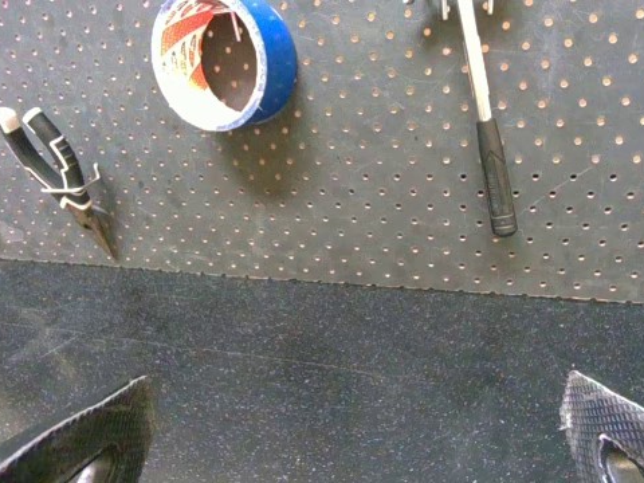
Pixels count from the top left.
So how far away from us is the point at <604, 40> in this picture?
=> 26.3 cm
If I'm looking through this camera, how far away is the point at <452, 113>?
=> 31.3 cm
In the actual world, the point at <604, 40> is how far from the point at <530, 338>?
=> 20.5 cm
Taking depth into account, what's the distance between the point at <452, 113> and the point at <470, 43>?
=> 4.8 cm
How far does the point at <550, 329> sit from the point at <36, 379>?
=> 39.6 cm
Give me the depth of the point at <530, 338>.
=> 30.9 cm
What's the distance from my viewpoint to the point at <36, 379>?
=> 35.8 cm
